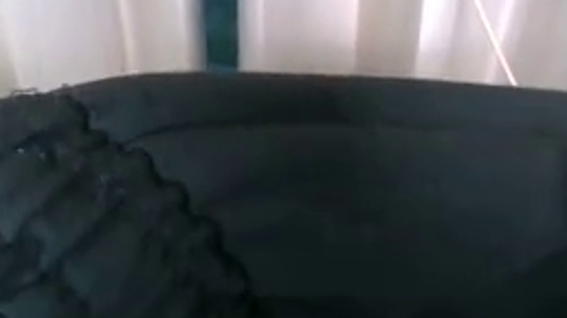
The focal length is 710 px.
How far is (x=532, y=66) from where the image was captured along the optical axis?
0.657 metres

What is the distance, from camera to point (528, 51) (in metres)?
0.649

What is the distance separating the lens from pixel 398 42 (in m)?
0.679

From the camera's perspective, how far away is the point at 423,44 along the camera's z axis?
66.9 centimetres

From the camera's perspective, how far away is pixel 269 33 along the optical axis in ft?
2.319

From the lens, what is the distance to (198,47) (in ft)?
2.395

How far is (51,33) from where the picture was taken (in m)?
0.750

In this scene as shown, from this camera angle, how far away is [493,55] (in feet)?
2.162

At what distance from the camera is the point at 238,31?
71.6 centimetres
